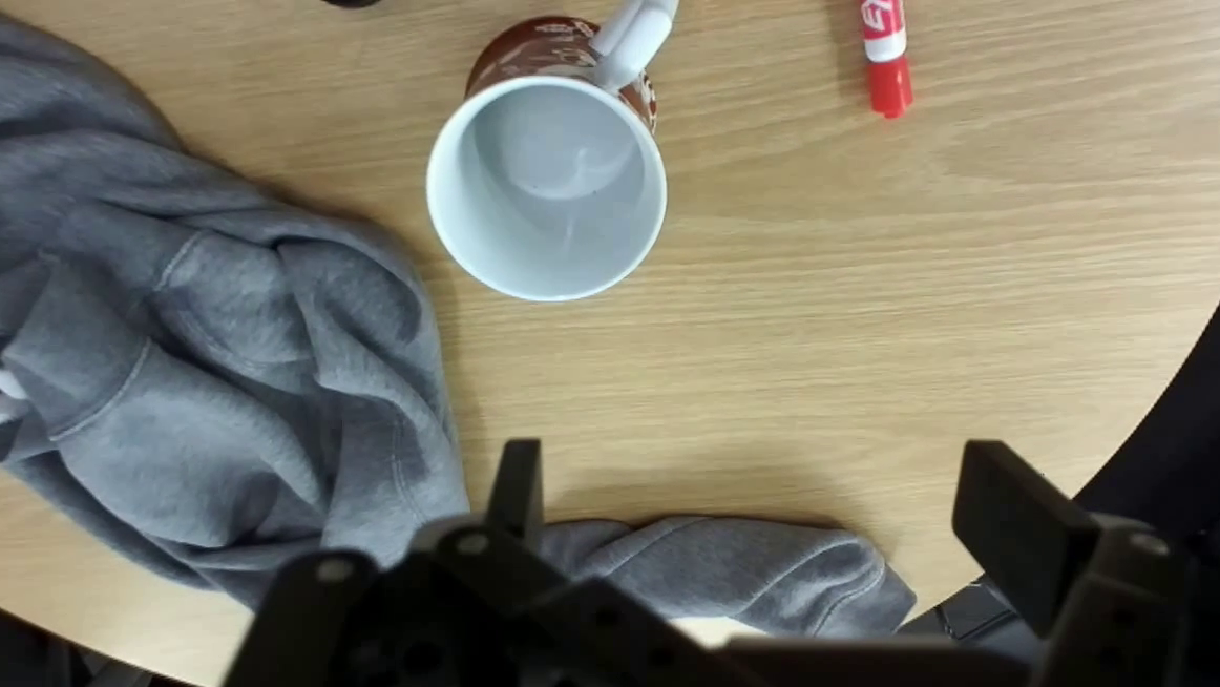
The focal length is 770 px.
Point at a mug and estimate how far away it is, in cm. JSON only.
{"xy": [547, 171], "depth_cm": 37.9}
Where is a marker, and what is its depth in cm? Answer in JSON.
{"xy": [883, 69], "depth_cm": 34.1}
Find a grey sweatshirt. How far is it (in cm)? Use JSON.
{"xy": [183, 355], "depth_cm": 37.6}
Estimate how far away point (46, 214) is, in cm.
33.2
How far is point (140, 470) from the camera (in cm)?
40.0
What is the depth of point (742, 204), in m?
0.393
